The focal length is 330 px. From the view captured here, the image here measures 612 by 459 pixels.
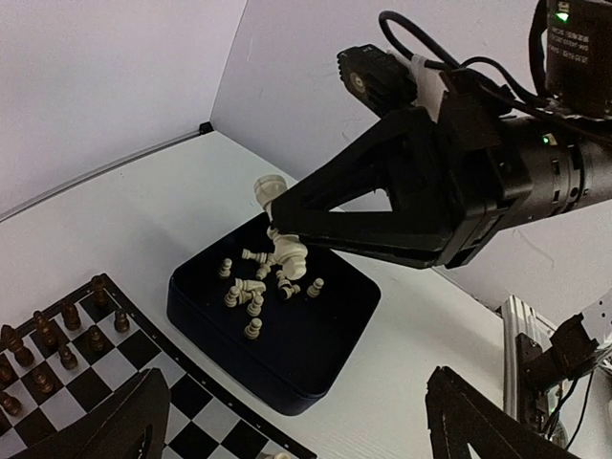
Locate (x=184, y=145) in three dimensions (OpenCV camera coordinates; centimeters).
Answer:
(-21.1, -14.6, 57.1)

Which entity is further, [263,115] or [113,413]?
[263,115]

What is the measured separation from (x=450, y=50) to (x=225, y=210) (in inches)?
17.25

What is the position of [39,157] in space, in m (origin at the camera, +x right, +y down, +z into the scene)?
(-0.356, -0.092, 0.346)

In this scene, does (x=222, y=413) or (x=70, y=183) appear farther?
(x=70, y=183)

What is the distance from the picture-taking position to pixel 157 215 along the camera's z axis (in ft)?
1.37

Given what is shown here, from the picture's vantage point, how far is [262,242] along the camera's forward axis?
0.44m

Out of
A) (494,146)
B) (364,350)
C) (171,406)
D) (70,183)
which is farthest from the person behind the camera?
(70,183)

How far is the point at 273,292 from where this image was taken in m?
0.40

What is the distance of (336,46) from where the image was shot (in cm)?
50.6

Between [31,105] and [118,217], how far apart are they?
0.19 meters

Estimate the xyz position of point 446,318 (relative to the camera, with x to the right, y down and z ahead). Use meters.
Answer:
(0.241, 0.153, 0.474)

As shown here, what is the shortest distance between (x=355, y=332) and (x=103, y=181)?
411 millimetres

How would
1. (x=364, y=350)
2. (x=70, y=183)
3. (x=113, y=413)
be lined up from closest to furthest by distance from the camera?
(x=113, y=413) < (x=364, y=350) < (x=70, y=183)

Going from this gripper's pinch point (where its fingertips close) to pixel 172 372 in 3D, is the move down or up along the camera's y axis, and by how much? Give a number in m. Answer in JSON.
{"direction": "down", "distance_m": 0.082}

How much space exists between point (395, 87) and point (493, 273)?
0.52m

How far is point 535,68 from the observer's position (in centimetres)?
12.9

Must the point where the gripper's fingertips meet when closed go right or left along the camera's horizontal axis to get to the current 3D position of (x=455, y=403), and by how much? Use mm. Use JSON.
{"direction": "right", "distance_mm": 44}

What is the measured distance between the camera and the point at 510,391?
0.38m

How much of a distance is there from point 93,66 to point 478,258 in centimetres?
71.0

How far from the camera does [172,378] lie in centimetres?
25.6

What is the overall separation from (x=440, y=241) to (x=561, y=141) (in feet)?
0.28

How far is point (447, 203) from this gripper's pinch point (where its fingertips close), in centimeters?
8.9

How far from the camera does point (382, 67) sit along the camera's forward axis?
170 millimetres

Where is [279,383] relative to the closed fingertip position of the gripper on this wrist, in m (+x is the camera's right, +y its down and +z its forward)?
(-0.015, 0.085, 0.165)

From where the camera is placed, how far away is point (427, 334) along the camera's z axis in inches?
17.09

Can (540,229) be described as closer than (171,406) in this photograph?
No
